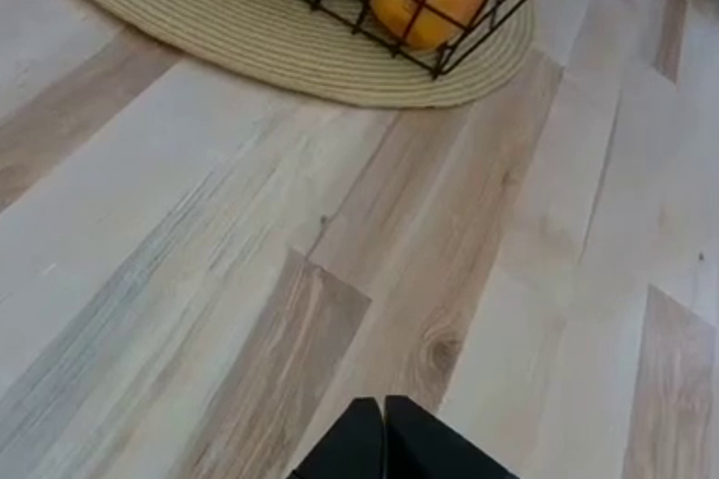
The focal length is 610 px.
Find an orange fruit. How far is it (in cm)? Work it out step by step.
Pixel: (390, 12)
Edges: (375, 13), (474, 13)
Size in pixels = 474 − 375 = 99 px
Actual size ≈ 5.5 cm
Distance = focal length × actual size / size in pixels = 610 × 5.5 / 99 = 33.9 cm
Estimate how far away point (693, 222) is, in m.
0.376
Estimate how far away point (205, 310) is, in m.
0.224
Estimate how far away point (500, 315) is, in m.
0.278
